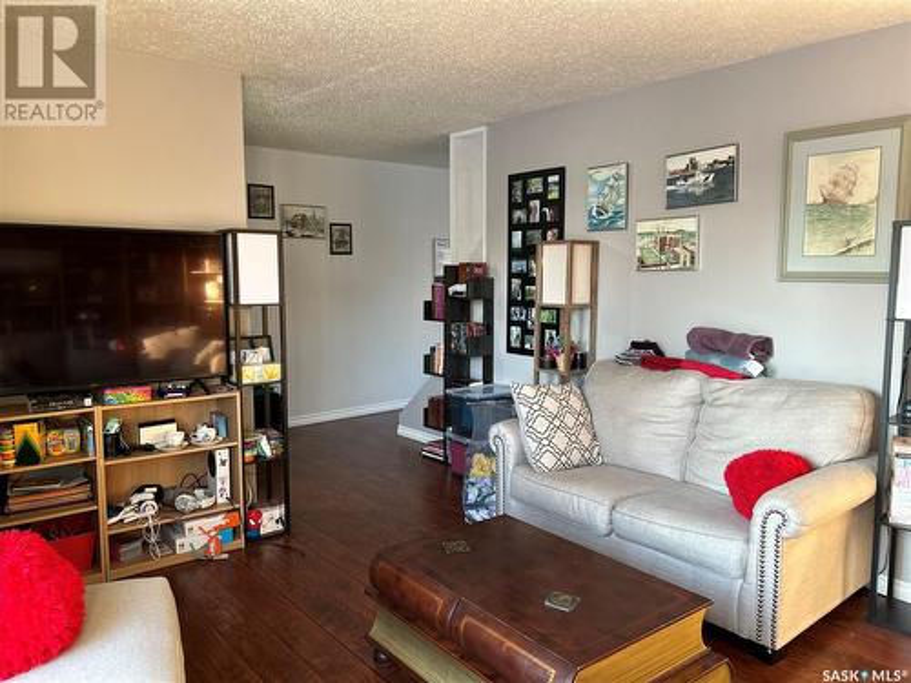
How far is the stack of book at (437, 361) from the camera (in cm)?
514.8
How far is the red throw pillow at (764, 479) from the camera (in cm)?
260.2
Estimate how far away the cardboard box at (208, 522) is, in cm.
329.5
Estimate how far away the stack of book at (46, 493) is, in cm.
291.4
